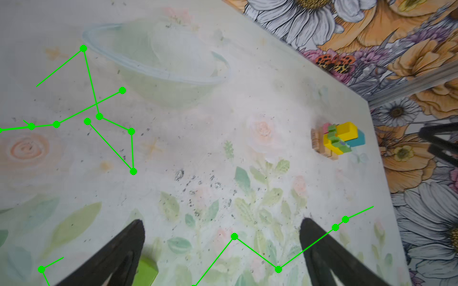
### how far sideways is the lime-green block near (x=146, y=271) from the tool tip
Left by 0.089 m.

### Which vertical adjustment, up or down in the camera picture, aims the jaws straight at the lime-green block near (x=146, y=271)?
Down.

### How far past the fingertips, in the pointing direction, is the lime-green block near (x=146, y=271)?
Around 0.043 m.

